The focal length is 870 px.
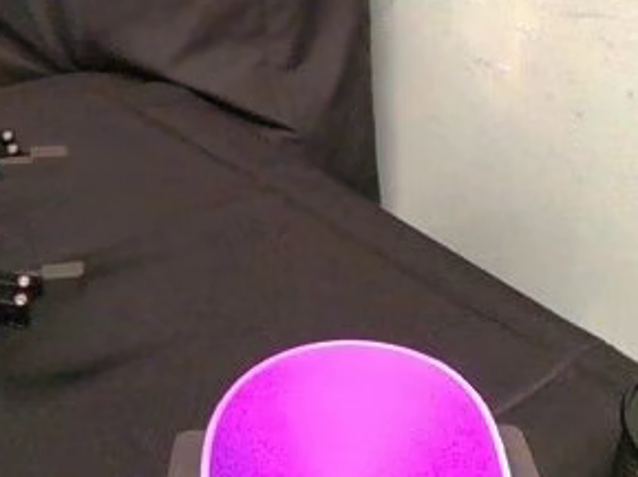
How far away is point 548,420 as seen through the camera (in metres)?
0.457

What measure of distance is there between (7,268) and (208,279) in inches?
5.26

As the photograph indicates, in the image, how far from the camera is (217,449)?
0.154 m

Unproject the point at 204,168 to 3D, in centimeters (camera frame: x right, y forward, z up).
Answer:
(-9.2, 69.3, 5.6)

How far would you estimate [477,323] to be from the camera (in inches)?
20.68

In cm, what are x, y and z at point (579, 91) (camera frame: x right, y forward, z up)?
(24.1, 80.9, 13.7)

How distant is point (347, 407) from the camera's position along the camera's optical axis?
168 millimetres

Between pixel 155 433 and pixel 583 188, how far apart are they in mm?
542

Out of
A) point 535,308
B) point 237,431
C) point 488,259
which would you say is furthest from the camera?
point 488,259

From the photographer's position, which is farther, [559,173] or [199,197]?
[559,173]

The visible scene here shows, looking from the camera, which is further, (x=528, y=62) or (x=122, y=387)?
(x=528, y=62)

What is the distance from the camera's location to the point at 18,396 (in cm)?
46.4

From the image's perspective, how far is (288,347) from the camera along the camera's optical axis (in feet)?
1.655

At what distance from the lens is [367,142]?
97.8cm

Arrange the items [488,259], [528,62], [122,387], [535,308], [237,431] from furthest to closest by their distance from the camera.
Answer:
[488,259] → [528,62] → [535,308] → [122,387] → [237,431]

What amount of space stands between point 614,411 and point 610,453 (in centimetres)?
3.0

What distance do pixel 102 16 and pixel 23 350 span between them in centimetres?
41.7

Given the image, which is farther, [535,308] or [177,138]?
[177,138]

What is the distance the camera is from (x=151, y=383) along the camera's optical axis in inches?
18.73

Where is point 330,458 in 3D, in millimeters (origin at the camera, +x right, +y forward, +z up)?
(2, 172, -42)

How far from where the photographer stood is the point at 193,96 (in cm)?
81.8

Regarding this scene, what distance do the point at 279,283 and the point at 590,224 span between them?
41.0cm

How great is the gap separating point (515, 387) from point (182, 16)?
50.5cm
